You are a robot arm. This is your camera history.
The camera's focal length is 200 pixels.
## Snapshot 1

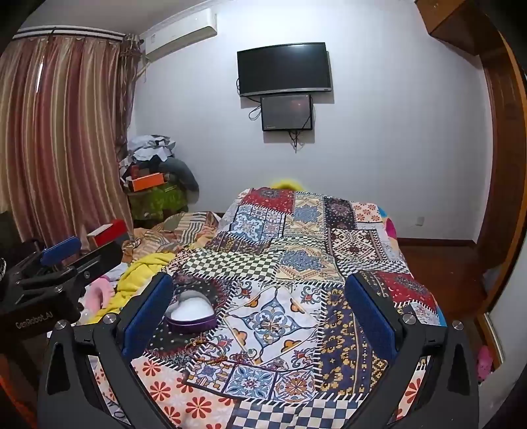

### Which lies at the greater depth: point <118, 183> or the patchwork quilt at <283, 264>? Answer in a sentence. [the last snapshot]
Between point <118, 183> and the patchwork quilt at <283, 264>, the more distant from the lens is point <118, 183>.

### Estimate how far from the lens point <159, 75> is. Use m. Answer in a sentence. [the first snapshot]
Along the camera's viewing axis, point <159, 75> is 1.6 m out.

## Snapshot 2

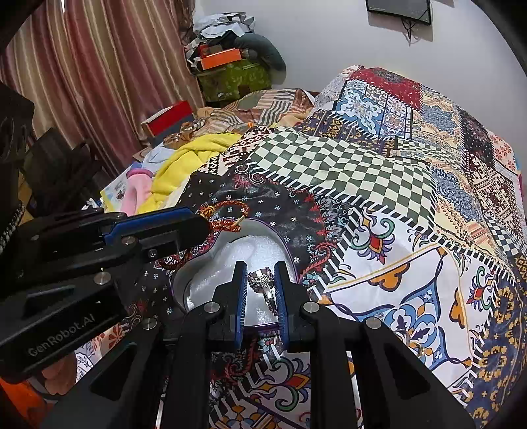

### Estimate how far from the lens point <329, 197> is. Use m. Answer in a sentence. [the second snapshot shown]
Point <329, 197> sits 0.2 m from the camera.

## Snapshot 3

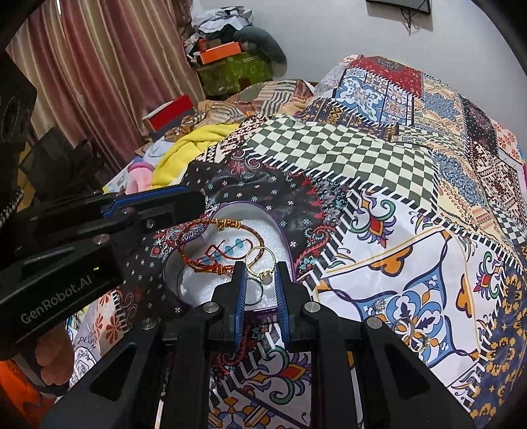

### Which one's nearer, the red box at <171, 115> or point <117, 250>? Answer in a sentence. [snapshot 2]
Between the red box at <171, 115> and point <117, 250>, the lens is nearest to point <117, 250>.

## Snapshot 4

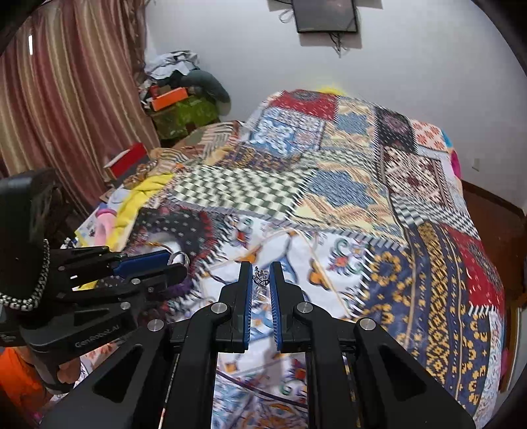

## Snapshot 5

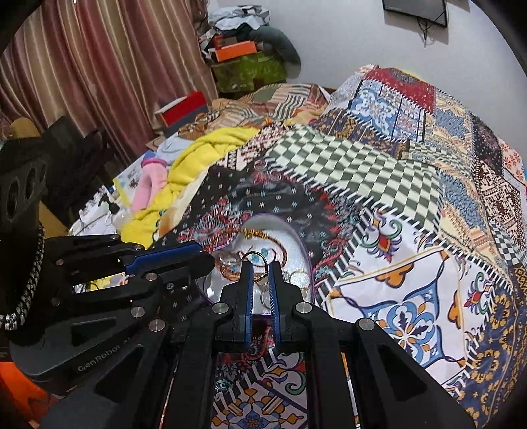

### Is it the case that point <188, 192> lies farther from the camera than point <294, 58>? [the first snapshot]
Yes.

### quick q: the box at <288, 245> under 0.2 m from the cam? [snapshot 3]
Yes.

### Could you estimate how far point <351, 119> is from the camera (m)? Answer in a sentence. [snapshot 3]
The camera sees point <351, 119> at a depth of 0.4 m.

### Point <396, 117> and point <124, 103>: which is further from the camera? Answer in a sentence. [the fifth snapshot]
Seen from the camera, of point <396, 117> and point <124, 103> the further one is point <124, 103>.

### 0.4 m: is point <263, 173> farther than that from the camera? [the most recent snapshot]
No.

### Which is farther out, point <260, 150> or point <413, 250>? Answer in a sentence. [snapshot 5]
For point <260, 150> versus point <413, 250>, the deeper object is point <260, 150>.

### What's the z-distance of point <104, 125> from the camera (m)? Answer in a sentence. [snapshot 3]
Point <104, 125> appears at a camera distance of 1.1 m.

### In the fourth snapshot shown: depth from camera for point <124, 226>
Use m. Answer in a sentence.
Point <124, 226> is at a depth of 0.5 m.

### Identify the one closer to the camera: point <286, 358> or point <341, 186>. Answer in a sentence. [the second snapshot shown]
Looking at point <286, 358> and point <341, 186>, the camera sits closer to point <286, 358>.

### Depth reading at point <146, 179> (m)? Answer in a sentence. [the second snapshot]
The depth of point <146, 179> is 0.5 m.

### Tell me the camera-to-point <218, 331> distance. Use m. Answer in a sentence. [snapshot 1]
The range from the camera to point <218, 331> is 0.3 m.

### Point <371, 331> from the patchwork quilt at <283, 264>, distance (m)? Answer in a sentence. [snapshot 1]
The direct distance between point <371, 331> and the patchwork quilt at <283, 264> works out to 0.4 m.

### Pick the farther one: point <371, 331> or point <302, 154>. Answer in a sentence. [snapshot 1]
Between point <302, 154> and point <371, 331>, the one that lies farther from the camera is point <302, 154>.

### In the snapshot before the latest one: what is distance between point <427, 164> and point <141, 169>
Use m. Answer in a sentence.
The 3D distance between point <427, 164> and point <141, 169> comes to 1.1 m.

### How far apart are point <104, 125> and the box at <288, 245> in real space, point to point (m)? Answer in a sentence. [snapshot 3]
Going straight from point <104, 125> to the box at <288, 245> covers 1.7 m.

